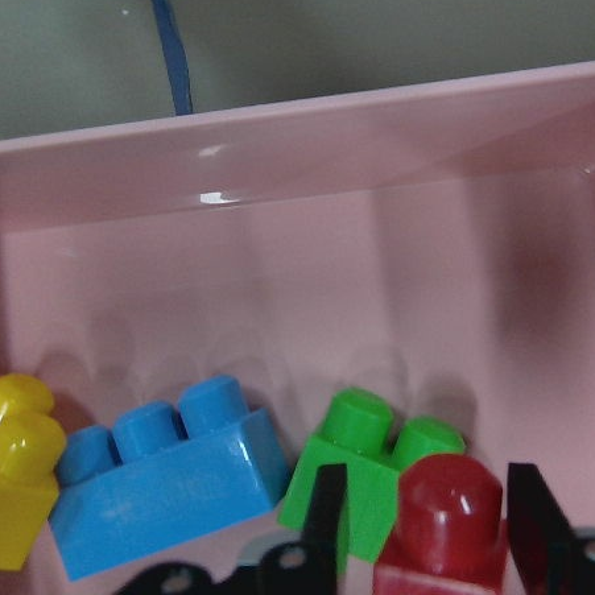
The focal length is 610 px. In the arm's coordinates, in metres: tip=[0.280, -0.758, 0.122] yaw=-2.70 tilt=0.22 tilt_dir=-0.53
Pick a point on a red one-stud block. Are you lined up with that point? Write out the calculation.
Red one-stud block: pixel (447, 521)
Going straight down, the gripper lands at: (427, 503)
Error right in the picture ≈ 0.005 m
Error up in the picture ≈ 0.000 m
Picture right, in the arm's axes = (cos(yaw), sin(yaw)) = (cos(-2.70), sin(-2.70)) = (-0.904, -0.427)
Picture up, in the arm's axes = (-sin(yaw), cos(yaw)) = (0.427, -0.904)
Move = error right × picture right + error up × picture up = 0.005 × (-0.904, -0.427) + 0.000 × (0.427, -0.904) = (-0.005, -0.002) m
Goal = tip + move = (0.280, -0.758) + (-0.005, -0.002) = (0.275, -0.760) m
Distance to move = √((-0.005)² + (-0.002)²) = 0.005 m
Lined up (within 0.02 m)? 0.005 < 0.02, so yes
